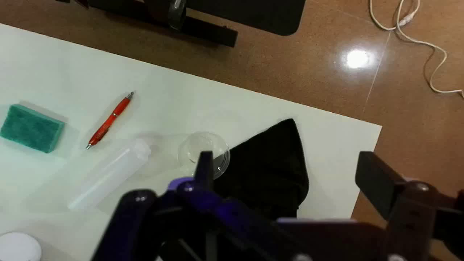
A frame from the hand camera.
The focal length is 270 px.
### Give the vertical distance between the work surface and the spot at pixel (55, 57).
Its height is 0.0cm.

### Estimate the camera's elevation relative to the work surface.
It's 54.0cm up.

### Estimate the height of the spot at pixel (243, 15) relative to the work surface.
Its height is 6.6cm.

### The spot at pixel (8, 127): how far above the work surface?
It's 2.4cm up.

